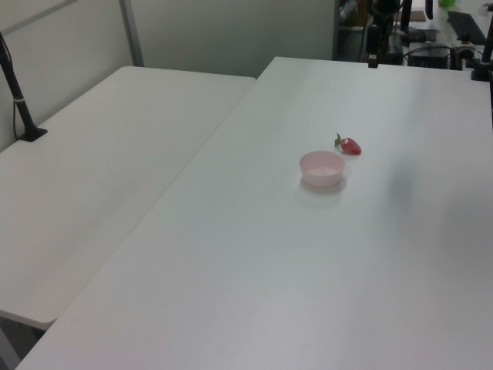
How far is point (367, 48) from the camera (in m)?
1.040
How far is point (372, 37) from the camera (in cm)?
102.3
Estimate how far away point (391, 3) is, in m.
1.005
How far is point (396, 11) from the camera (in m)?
1.023
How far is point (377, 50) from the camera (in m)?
1.036
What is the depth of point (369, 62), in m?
1.074
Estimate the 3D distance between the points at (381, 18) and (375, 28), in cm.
3.3
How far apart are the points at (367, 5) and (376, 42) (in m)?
0.085
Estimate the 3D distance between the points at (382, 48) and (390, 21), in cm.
8.9
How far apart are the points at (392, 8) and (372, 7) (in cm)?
4.2
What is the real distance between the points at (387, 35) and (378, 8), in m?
0.122
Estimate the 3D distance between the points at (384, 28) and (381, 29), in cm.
1.1
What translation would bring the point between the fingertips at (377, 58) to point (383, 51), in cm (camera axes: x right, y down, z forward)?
2.1, -2.6, 2.7
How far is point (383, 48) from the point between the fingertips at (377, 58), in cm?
4.4
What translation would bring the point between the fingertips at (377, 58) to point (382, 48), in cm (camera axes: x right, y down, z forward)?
1.8, -3.3, 2.4
